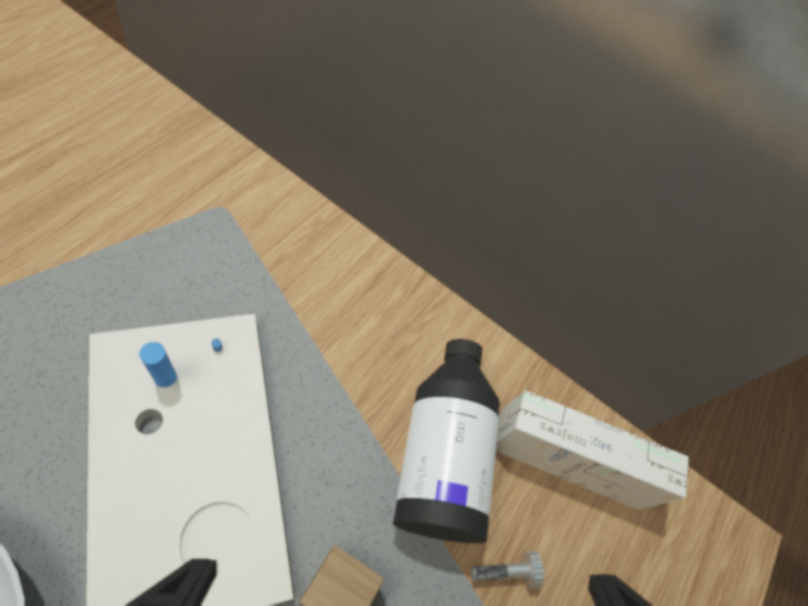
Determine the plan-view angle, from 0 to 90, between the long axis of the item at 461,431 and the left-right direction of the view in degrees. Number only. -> 80
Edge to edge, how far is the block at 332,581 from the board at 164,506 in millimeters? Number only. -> 4
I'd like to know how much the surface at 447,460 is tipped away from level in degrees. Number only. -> 15
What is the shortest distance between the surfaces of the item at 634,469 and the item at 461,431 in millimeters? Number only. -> 6
